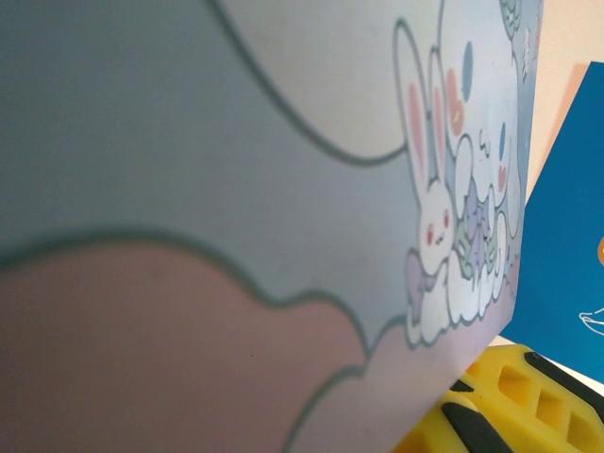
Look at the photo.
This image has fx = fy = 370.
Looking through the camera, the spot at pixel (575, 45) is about 509 mm away.
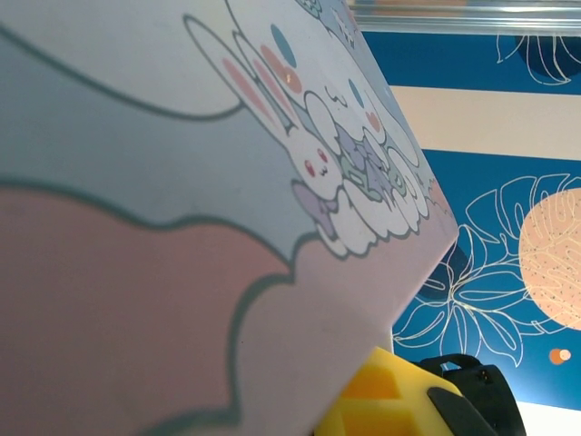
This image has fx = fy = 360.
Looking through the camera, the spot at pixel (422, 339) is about 621 mm away.
